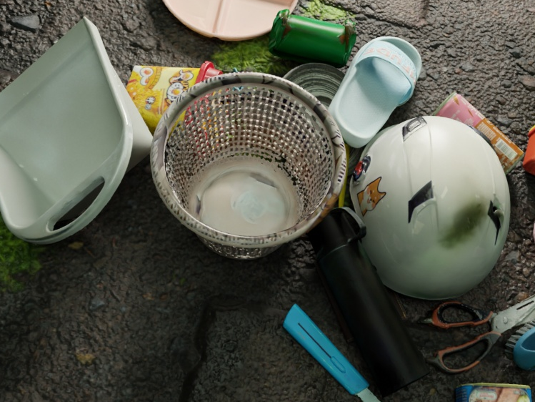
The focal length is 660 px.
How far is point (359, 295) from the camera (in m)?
0.899
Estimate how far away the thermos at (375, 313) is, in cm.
85.0
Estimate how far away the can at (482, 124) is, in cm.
102.4
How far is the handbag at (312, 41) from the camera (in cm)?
100.0
